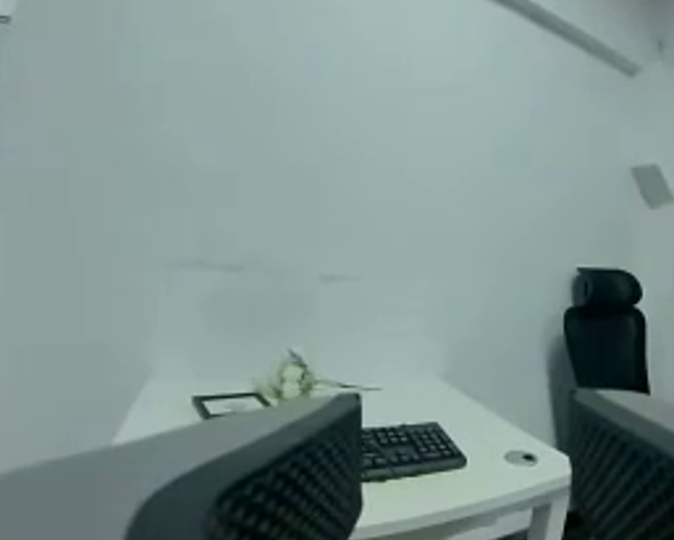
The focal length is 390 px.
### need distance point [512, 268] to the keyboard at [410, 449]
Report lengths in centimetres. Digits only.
78.2

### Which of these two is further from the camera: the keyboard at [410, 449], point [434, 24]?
point [434, 24]

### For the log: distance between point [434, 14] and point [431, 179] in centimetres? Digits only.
57.3

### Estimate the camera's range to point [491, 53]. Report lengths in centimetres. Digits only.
117.7

